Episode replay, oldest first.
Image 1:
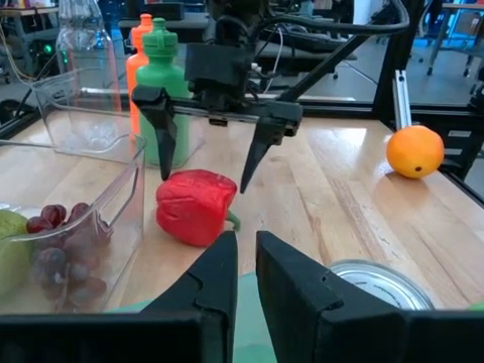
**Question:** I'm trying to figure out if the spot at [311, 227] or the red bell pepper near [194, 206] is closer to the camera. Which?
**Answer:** The red bell pepper near [194, 206]

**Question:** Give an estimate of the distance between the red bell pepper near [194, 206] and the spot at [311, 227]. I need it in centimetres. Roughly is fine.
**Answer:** 15 cm

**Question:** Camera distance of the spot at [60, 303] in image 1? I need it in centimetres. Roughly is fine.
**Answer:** 24 cm

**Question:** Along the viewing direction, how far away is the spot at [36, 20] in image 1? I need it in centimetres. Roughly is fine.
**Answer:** 413 cm

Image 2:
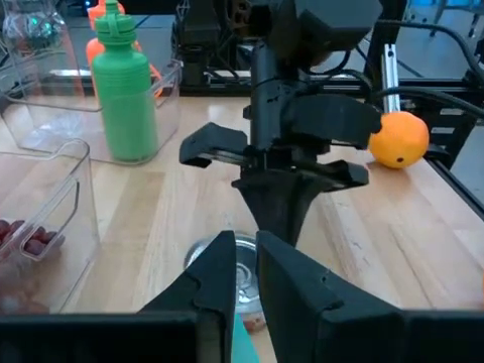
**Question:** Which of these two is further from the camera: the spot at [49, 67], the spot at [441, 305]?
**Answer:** The spot at [49, 67]

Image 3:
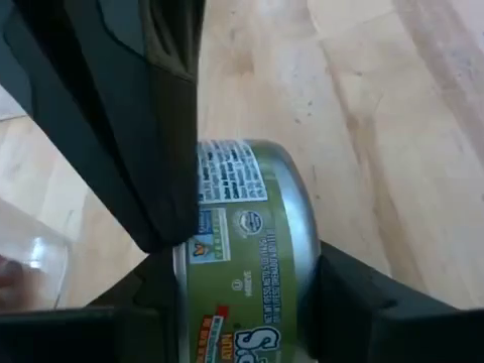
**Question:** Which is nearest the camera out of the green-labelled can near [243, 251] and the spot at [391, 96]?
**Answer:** The green-labelled can near [243, 251]

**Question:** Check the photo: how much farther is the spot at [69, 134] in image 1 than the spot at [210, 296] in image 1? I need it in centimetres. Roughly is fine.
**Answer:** 43 cm

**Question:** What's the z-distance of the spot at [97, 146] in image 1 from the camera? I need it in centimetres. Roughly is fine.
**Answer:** 50 cm

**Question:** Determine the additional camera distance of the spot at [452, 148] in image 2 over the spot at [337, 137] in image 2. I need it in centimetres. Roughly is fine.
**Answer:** 54 cm

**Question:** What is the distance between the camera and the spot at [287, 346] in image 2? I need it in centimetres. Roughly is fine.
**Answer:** 8 cm

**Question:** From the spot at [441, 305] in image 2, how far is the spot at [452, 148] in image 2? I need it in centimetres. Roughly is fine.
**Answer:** 60 cm

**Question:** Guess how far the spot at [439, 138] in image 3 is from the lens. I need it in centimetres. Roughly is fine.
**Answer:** 17 cm

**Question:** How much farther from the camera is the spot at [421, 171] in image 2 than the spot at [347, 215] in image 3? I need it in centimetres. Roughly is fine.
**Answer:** 32 cm

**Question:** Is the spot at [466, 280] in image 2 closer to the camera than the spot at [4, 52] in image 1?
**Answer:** Yes

